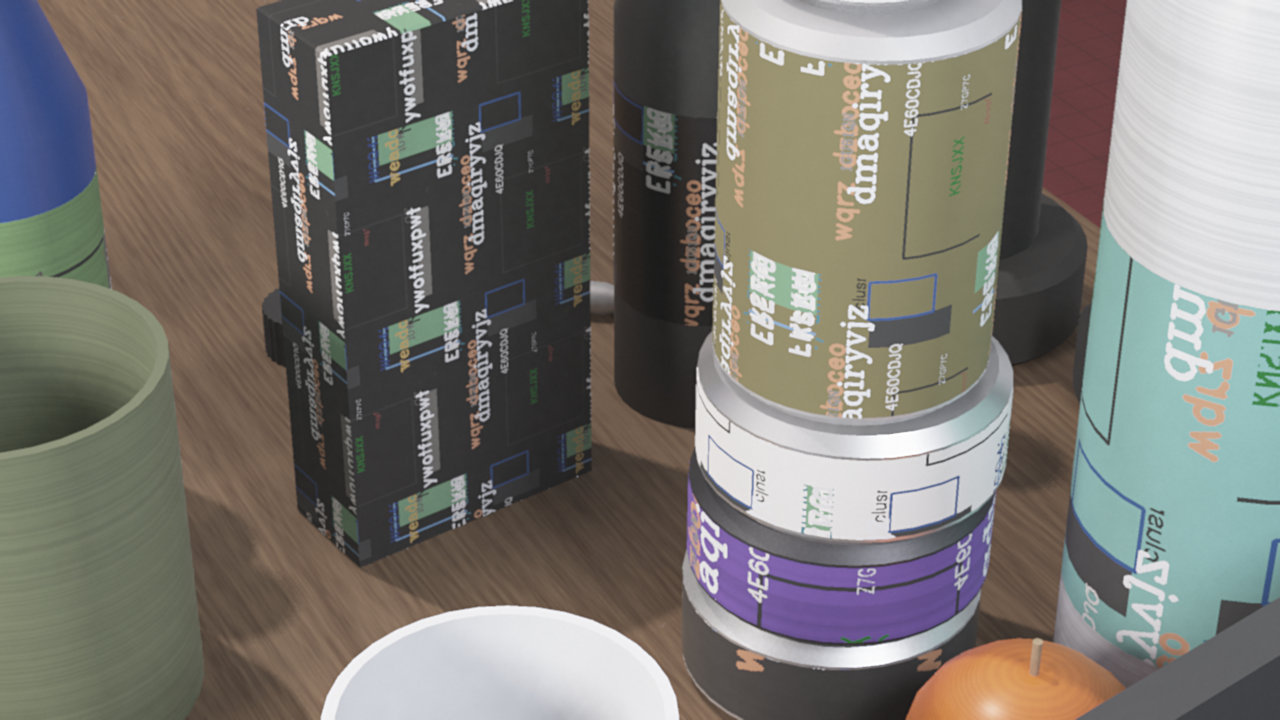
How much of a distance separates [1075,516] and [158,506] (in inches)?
9.71

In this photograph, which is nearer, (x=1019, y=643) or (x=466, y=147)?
(x=1019, y=643)

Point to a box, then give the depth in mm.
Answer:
(430,257), 748 mm

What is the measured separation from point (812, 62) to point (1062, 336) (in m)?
0.303

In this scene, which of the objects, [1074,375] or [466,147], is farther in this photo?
[1074,375]

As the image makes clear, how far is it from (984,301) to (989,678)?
96 millimetres

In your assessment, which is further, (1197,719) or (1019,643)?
(1019,643)

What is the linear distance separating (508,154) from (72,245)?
13.0cm

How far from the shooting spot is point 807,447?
0.664 m

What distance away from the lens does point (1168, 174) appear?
619 mm

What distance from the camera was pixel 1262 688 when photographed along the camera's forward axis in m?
0.567

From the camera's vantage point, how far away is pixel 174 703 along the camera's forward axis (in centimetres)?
72.0

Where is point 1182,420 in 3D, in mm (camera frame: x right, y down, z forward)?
(136, 15, 646)

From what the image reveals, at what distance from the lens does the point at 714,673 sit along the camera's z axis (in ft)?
2.372

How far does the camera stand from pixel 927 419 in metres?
0.669

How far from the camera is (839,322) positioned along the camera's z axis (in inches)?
25.42

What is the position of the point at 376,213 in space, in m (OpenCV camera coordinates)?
(-0.074, -0.041, 0.729)

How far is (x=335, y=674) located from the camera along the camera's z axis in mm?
745
